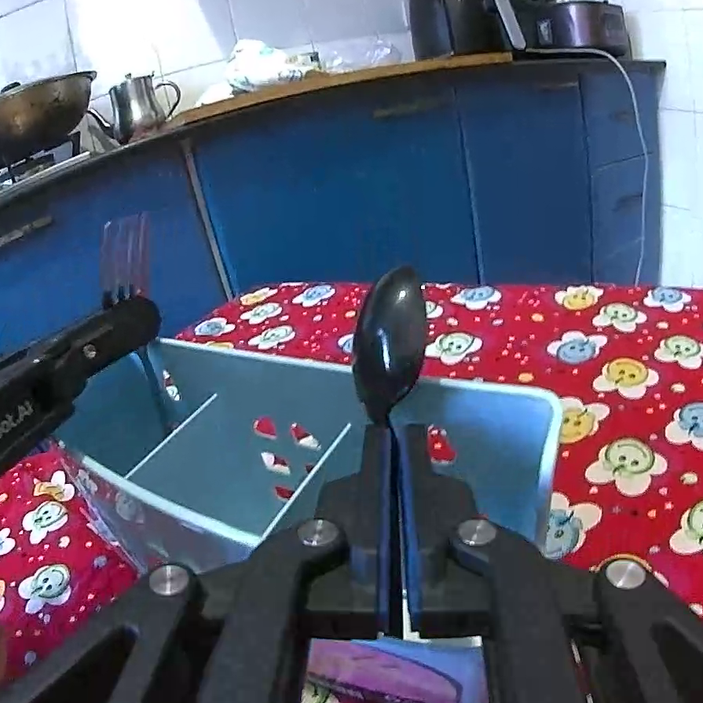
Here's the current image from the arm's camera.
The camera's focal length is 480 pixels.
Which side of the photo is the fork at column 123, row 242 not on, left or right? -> Right
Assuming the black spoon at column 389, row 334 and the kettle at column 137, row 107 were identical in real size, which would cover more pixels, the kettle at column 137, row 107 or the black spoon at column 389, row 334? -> The black spoon
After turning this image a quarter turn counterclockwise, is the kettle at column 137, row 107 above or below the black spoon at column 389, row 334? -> Below
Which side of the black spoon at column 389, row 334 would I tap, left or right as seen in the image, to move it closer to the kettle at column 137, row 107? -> Right
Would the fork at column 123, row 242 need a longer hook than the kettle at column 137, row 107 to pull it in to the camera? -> No
